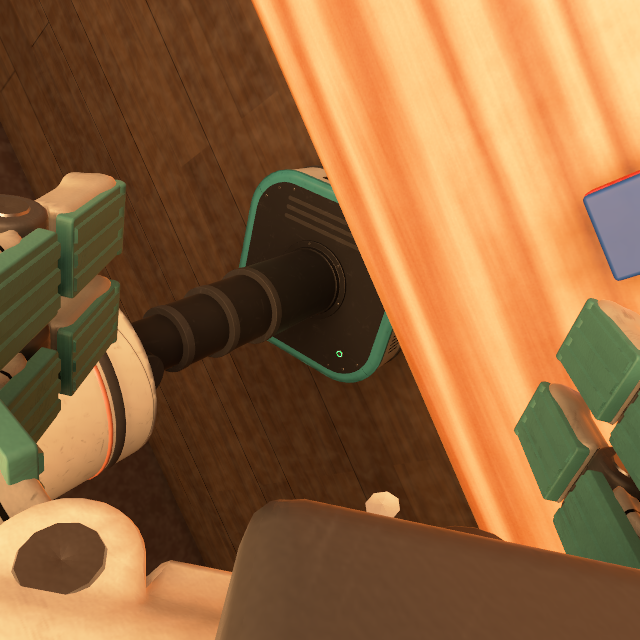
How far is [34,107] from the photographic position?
6.825 feet

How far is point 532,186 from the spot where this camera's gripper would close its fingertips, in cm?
29.8

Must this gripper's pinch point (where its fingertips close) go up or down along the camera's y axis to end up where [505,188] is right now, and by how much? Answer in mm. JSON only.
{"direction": "up", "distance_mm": 96}

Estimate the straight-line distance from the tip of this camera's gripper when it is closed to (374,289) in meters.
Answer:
1.107

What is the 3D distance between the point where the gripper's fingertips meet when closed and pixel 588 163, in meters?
0.299

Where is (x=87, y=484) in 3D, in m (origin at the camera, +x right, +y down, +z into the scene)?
(-0.883, 0.625, 2.070)

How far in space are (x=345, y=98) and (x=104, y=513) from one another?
17.61 inches

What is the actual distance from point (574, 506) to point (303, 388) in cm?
161.5

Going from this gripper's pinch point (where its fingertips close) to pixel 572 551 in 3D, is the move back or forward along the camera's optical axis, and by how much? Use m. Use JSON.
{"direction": "back", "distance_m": 0.025}

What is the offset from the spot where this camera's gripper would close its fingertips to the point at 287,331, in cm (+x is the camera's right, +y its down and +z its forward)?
(-9.1, 3.1, 128.0)

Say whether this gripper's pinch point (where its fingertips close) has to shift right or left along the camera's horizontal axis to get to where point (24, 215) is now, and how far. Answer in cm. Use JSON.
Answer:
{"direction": "left", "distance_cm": 6.2}

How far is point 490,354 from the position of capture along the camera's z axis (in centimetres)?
44.6

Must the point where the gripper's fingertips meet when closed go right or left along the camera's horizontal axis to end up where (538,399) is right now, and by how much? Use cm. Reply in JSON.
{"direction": "right", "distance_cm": 5.6}

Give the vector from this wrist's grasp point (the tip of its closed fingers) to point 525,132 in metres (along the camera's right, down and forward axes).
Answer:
(0.139, -0.131, 0.234)

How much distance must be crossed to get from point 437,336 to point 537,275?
98 millimetres

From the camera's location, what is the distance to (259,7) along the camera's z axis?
47.2 centimetres

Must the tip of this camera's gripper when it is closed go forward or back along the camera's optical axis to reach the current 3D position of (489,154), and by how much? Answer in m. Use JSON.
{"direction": "forward", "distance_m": 0.252}

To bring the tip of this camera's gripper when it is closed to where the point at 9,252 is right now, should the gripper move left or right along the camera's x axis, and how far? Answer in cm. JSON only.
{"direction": "left", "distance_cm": 5.9}

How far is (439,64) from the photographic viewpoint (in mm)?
403

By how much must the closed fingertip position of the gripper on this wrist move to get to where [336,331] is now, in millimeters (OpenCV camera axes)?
(35, 29, 1192)
